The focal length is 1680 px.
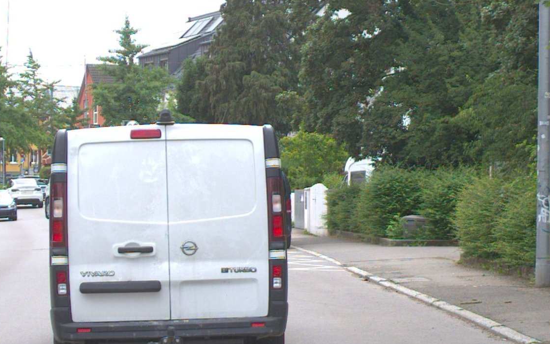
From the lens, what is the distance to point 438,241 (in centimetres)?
3792

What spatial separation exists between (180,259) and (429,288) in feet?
41.4

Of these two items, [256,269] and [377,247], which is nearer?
[256,269]

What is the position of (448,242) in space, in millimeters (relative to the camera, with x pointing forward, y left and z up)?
(37877, -3918, -1569)

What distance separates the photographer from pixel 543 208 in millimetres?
25581

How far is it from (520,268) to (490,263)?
2570mm

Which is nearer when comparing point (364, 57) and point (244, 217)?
point (244, 217)

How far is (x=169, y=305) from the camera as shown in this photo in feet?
40.1

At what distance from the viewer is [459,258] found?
107 feet

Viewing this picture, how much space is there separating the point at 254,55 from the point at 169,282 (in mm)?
61532

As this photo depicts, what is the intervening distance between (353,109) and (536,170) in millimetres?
16159

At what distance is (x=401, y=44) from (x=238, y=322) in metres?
30.7

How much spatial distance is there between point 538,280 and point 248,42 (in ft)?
161

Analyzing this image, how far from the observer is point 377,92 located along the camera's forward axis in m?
43.6

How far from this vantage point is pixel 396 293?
24.1m

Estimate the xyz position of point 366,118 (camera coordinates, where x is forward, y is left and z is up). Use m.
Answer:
(42.53, -2.32, 1.33)

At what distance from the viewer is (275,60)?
74000 millimetres

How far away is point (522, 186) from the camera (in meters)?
27.6

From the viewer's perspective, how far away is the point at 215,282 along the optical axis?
486 inches

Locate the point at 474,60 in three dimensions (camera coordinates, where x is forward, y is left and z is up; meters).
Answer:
(41.19, -4.89, 2.72)

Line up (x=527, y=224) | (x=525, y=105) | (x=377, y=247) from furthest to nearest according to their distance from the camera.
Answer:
(x=377, y=247), (x=525, y=105), (x=527, y=224)

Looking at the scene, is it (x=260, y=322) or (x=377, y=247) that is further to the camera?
(x=377, y=247)

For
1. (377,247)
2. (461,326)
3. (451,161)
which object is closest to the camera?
(461,326)
